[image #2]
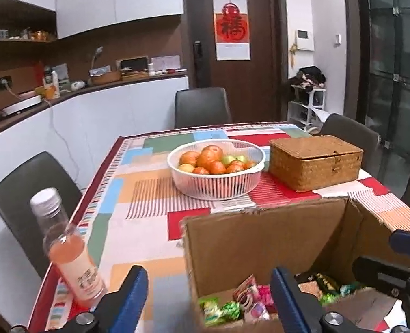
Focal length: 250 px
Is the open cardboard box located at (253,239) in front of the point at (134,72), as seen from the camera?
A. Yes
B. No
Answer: A.
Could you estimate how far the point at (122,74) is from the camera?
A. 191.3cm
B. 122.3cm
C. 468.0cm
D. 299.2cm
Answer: A.
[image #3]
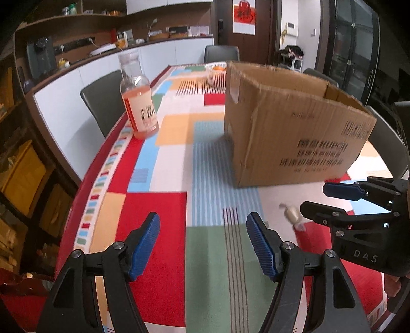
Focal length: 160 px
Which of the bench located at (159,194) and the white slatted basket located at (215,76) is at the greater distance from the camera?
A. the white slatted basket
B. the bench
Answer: A.
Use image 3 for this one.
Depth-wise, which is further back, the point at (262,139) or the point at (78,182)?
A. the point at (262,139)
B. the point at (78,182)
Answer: B.
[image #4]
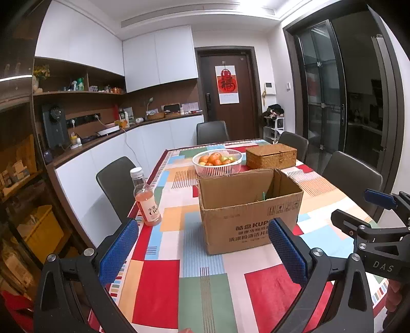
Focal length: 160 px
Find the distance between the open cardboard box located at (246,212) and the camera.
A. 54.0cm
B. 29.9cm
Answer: B.
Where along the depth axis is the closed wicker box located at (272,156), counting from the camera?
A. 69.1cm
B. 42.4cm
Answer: A.
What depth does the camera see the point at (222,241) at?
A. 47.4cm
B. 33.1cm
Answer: B.
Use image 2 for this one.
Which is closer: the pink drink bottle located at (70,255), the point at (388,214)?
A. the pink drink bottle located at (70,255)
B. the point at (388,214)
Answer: A.
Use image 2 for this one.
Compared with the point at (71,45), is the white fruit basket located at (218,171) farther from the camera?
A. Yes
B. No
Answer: B.
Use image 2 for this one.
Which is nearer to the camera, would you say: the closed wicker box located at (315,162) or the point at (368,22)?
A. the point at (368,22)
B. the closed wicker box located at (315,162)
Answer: B.
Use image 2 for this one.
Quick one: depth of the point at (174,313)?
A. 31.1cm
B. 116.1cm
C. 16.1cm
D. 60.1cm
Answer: A.
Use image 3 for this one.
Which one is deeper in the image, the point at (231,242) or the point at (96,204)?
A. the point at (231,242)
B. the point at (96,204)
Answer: B.
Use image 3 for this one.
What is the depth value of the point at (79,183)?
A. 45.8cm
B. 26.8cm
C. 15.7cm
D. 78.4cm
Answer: D.
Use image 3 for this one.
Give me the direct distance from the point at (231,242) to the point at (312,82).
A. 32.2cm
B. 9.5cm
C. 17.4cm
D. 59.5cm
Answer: A.
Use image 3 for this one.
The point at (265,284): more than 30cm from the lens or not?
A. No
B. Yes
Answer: A.
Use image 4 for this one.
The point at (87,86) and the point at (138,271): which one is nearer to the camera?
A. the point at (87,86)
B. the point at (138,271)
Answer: B.
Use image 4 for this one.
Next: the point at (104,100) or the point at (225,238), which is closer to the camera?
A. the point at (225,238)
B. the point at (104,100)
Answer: A.
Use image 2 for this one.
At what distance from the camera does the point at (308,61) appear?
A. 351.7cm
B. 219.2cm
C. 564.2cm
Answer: B.
